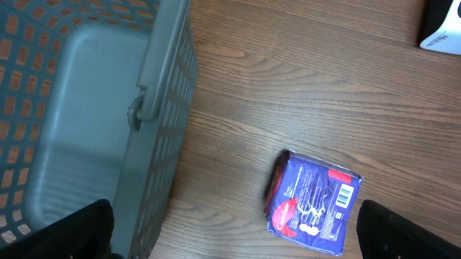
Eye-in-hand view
Q: How should I move, left or right, to get my gripper in line with the purple packet at pixel (314, 188)?
A: right
Q: How should I move, left or right, to get my gripper in line with the basket at pixel (88, 150)?
A: left
Q: Can you tell how far the basket at pixel (88, 150) is from the camera? Answer in inches. A rough figure will do.
A: 16
Q: how far ahead of the gripper tips is the purple packet at pixel (314, 188) along its axis
Answer in inches. A rough figure will do.
A: 8
